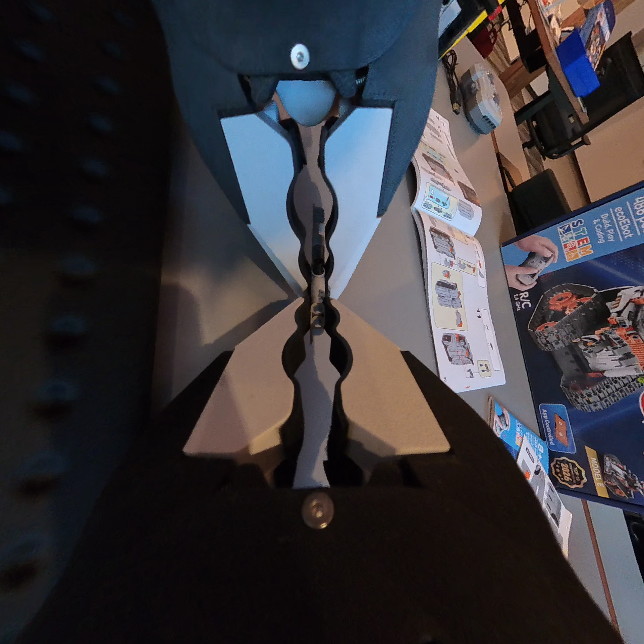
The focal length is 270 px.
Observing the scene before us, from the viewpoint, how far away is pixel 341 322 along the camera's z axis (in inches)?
4.34

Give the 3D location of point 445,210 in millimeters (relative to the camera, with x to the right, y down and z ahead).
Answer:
(138, -124, 301)

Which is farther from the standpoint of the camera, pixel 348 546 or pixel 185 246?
pixel 185 246

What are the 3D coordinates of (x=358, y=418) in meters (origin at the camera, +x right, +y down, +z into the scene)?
(0.010, 0.026, 0.072)

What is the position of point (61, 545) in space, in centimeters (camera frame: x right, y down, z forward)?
(-7.8, 6.6, 8.0)

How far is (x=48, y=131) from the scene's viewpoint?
0.10 m

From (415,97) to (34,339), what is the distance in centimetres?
15.2

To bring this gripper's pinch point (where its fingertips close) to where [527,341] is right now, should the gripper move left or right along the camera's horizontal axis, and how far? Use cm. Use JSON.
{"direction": "right", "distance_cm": 27.0}

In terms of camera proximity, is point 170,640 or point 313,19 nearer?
point 170,640

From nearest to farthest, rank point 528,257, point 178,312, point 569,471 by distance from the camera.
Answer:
point 178,312 < point 569,471 < point 528,257

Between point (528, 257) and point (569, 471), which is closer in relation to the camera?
point (569, 471)

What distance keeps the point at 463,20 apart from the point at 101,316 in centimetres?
39.0

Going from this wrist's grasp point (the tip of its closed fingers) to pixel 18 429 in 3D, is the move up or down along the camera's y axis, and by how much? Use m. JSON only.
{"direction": "down", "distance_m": 0.045}

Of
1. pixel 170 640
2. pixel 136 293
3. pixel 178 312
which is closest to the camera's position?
pixel 170 640

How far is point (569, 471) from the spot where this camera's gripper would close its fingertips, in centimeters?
36.5

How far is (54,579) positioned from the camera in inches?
3.07

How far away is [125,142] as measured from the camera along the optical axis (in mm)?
118

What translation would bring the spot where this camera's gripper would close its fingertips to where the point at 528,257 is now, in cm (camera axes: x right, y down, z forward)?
(27.8, -7.3, 20.8)

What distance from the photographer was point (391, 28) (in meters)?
0.08

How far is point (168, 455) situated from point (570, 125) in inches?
138.56

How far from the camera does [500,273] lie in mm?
376

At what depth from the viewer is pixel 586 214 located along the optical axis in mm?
316

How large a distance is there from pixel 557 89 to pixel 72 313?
8.621 ft

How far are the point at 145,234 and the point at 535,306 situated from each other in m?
0.42

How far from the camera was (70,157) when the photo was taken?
0.341 feet

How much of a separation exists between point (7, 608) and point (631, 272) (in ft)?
1.55

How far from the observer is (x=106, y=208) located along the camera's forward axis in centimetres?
10.7
